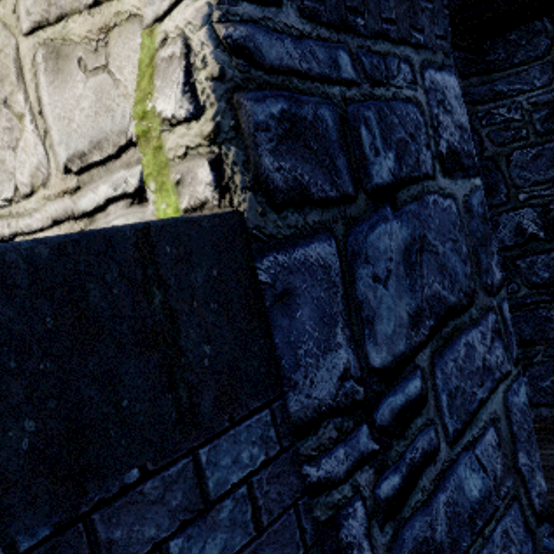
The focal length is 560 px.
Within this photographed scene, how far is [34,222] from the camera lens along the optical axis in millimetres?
2442

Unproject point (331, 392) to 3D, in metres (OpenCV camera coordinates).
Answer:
(0.15, 0.36, 1.80)

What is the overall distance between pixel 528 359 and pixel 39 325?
926 cm

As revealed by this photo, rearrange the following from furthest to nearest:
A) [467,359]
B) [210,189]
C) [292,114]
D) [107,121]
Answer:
1. [467,359]
2. [107,121]
3. [292,114]
4. [210,189]

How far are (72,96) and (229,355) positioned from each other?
4.34 ft

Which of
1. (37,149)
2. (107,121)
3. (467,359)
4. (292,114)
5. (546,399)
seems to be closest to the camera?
(292,114)

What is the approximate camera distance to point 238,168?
1.63 meters

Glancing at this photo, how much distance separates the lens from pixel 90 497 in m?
1.08

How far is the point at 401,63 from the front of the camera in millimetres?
2701

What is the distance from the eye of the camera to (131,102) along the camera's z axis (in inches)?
77.3

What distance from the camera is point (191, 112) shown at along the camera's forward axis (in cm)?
160

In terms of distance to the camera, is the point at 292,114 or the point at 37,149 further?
the point at 37,149

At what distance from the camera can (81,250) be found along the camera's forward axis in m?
1.15

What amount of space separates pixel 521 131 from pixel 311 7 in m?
7.56

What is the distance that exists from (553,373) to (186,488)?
8.99 metres

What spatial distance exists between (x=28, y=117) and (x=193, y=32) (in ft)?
3.59

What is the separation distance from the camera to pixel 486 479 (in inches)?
110

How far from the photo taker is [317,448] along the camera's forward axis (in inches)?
67.8

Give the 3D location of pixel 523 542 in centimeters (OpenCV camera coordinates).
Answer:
(122, 136, 307)

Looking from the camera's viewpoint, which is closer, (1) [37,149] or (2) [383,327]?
(2) [383,327]

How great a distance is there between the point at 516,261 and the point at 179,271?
8.57 meters

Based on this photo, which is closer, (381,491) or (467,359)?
(381,491)

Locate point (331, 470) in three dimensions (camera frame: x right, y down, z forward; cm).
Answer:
(15, 59, 175)
